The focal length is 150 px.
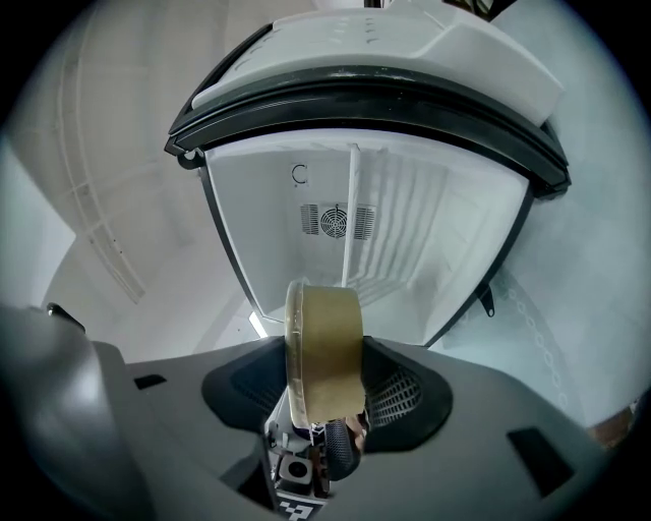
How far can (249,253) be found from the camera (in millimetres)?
280

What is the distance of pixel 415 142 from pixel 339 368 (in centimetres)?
20.2

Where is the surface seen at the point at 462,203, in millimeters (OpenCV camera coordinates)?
(245, -106, 216)

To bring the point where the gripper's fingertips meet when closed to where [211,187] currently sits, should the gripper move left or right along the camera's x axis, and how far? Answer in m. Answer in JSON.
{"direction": "left", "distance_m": 0.161}

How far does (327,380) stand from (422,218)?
38.0cm

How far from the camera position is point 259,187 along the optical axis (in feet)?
0.879

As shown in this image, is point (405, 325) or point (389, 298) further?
point (389, 298)

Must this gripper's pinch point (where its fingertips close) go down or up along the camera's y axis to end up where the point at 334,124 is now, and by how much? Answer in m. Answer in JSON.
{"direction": "up", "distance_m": 0.178}

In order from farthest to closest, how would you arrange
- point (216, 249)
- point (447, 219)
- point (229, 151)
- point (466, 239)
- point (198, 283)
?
point (216, 249) > point (198, 283) > point (447, 219) > point (466, 239) > point (229, 151)

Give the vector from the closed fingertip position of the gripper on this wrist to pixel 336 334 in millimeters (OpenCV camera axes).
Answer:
(13, -2, -5)

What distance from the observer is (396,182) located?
30.2 cm

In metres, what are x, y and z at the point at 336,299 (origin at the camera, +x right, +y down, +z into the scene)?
(0.007, 0.028, 0.112)

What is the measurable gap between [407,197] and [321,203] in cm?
20.4

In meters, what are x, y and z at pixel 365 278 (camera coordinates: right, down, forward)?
(0.121, 0.053, 0.471)

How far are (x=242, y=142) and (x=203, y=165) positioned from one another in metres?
0.076

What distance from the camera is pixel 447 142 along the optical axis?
9.7cm

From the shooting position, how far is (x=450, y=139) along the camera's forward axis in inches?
3.70

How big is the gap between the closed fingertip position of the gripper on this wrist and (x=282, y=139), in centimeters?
18.7

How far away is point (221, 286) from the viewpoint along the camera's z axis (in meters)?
1.409

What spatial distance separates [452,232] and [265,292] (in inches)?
16.69

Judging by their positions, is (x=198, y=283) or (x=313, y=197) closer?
(x=313, y=197)

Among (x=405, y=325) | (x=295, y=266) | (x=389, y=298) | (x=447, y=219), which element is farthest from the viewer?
(x=295, y=266)

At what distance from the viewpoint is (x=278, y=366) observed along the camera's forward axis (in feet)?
0.300

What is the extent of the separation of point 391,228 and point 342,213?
0.129 m

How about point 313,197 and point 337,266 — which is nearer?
point 313,197

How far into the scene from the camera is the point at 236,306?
4.776ft

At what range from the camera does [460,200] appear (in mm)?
222
